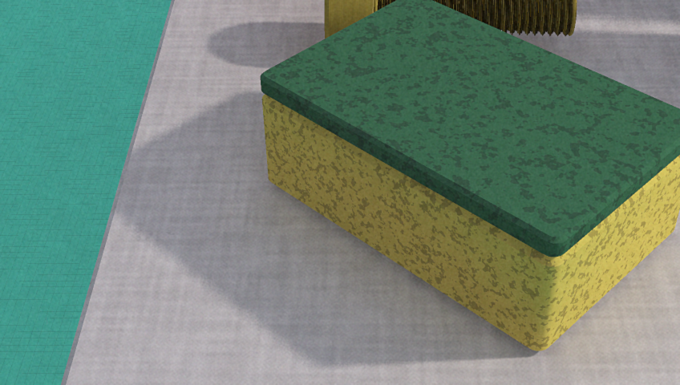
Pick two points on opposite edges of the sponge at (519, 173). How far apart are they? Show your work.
Physical span ~ 10.6 cm
Edge pixels: (316, 43), (646, 255)
Span in pixels = sqrt((646 - 316)**2 + (255 - 43)**2) = 392 px
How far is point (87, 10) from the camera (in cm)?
204.2
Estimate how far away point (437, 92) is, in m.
0.262
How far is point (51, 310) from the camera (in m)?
1.397
